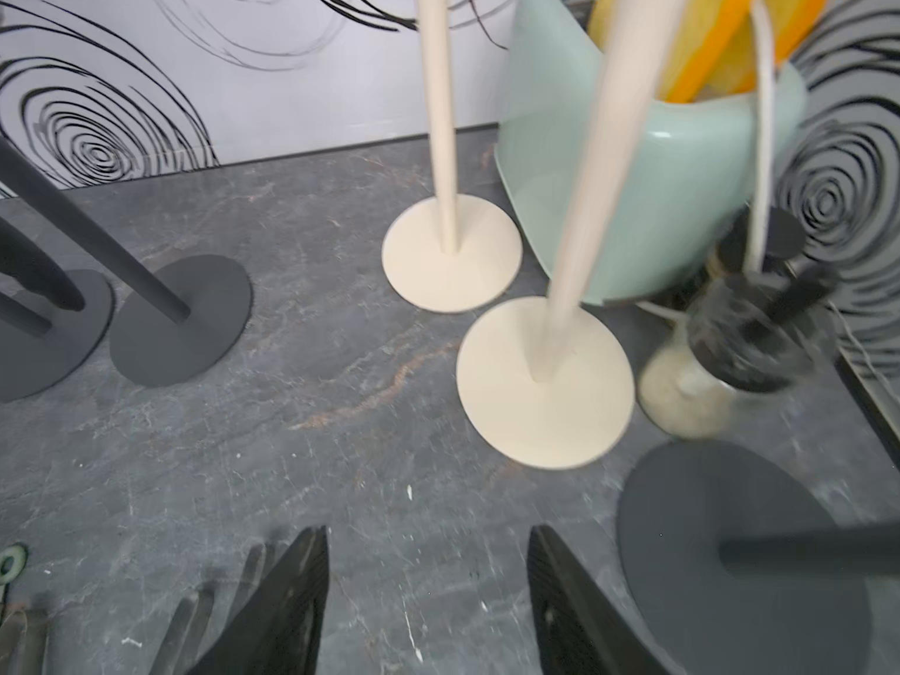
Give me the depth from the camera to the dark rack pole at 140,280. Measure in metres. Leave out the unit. 0.336
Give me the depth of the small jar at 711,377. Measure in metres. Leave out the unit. 0.228
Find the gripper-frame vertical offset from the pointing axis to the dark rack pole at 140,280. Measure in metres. down 0.033
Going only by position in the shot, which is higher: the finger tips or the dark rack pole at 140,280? the dark rack pole at 140,280
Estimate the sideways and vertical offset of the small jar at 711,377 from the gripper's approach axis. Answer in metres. right 0.163, down 0.041
